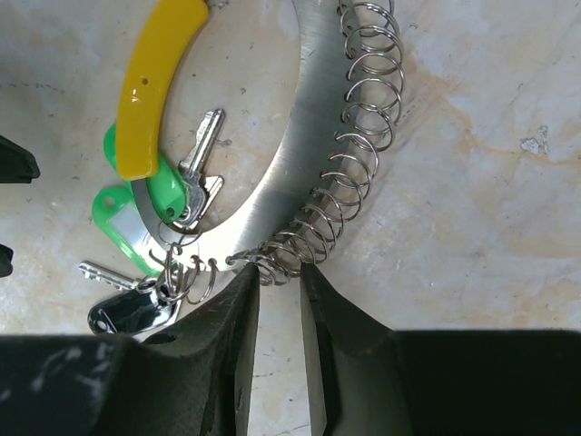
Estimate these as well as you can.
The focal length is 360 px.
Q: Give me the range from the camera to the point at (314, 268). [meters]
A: Looks like 0.134 m.
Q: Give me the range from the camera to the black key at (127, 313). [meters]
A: Looks like 0.173 m.
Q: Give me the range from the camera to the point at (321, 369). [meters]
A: Looks like 0.080 m.
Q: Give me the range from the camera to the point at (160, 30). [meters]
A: Looks like 0.137 m.
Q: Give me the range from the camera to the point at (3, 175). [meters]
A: Looks like 0.134 m.
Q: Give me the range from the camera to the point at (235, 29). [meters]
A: Looks like 0.142 m.
